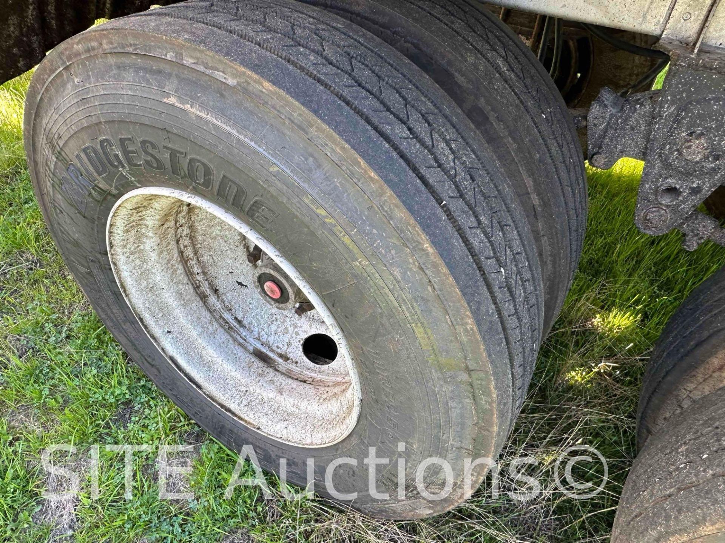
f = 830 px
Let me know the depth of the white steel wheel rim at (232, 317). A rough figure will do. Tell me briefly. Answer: The white steel wheel rim at (232, 317) appears at a camera distance of 156 centimeters.
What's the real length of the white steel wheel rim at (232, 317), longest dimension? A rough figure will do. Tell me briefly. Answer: The length of the white steel wheel rim at (232, 317) is about 59 centimeters.
